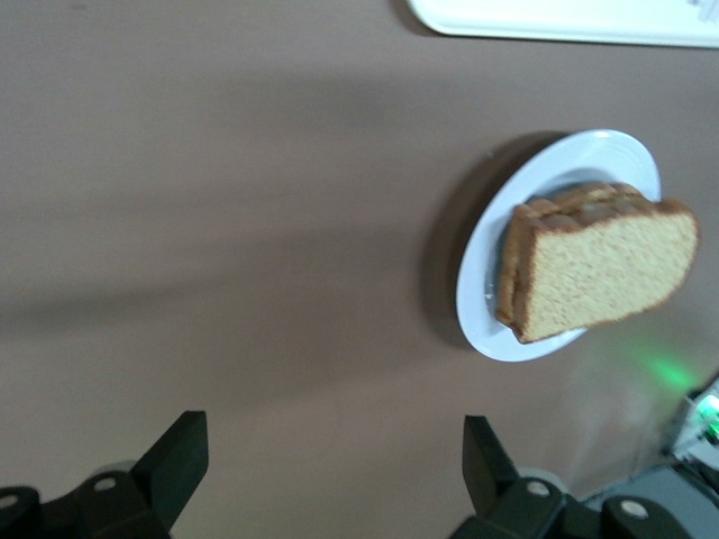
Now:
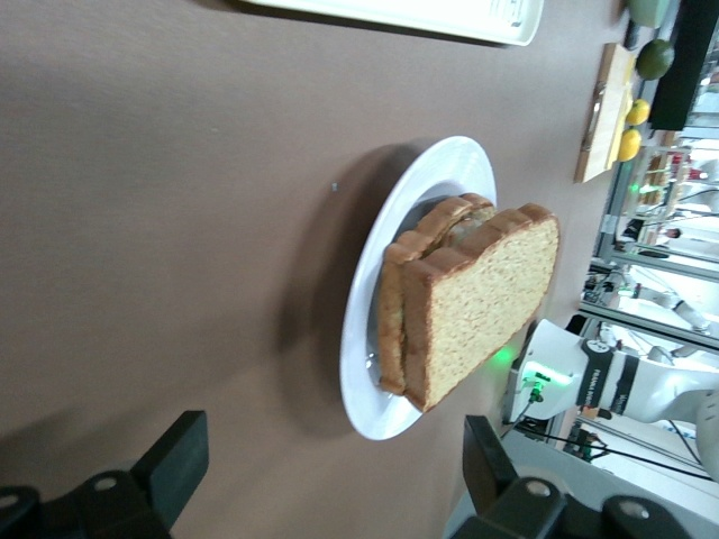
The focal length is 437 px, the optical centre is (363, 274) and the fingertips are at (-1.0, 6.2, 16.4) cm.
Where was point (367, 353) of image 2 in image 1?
[486, 283]
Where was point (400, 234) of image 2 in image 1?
[534, 199]
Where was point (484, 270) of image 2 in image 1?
[595, 240]
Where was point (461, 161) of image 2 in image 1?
[613, 152]
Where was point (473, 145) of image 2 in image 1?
[632, 141]
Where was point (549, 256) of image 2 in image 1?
[683, 251]
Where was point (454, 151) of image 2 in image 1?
[604, 142]
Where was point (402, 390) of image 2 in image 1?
[510, 322]
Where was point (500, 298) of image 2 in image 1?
[613, 272]
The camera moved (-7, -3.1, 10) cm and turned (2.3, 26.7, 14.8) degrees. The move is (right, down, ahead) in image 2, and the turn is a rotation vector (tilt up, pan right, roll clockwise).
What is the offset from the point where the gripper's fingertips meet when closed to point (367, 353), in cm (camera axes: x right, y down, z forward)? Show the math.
Same point in image 1: (486, 283)
Lens distortion: small
Without the rotation = (486, 283) rotated by (-2.3, -26.7, -14.8) degrees = (281, 296)
Shift in x = 281 − 367 = -86 px
Pixels from centre = 281 − 363 = -82 px
Depth = (focal length × move right − pixels from centre × move ahead) ÷ shift = (437 × (-7) − (-82) × 10) ÷ (-86) = (-3059 − (-820)) ÷ (-86) = -2239 ÷ (-86) = 26.0 cm
Right of the camera = (x − centre x) × depth ÷ focal length = (367 − 363) × 26.0 ÷ 437 = 0.2 cm
Down from the camera = (y − centre y) × depth ÷ focal length = (353 − 274) × 26.0 ÷ 437 = 4.7 cm
From the fingertips = (right, down, depth) − fingertips = (0.2, 4.7, 26.0) − (-1.0, 6.2, 16.4) = (1.2, -1.5, 9.6) cm
Is that point where the fingertips would close? no
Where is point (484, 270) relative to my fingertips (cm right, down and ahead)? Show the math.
Same point in image 1: (595, 240)
Lens distortion: small
Without the rotation = (595, 240) rotated by (-2.3, -26.7, -14.8) degrees = (362, 234)
Shift in x = 362 − 484 = -122 px
Pixels from centre = 362 − 363 = -1 px
Depth = (focal length × move right − pixels from centre × move ahead) ÷ shift = (437 × (-7) − (-1) × 10) ÷ (-122) = (-3059 − (-10)) ÷ (-122) = -3049 ÷ (-122) = 25.0 cm
Right of the camera = (x − centre x) × depth ÷ focal length = (484 − 363) × 25.0 ÷ 437 = 6.9 cm
Down from the camera = (y − centre y) × depth ÷ focal length = (270 − 274) × 25.0 ÷ 437 = -0.2 cm
From the fingertips = (right, down, depth) − fingertips = (6.9, -0.2, 25.0) − (-1.0, 6.2, 16.4) = (7.9, -6.4, 8.6) cm
Is that point where the fingertips would close? no
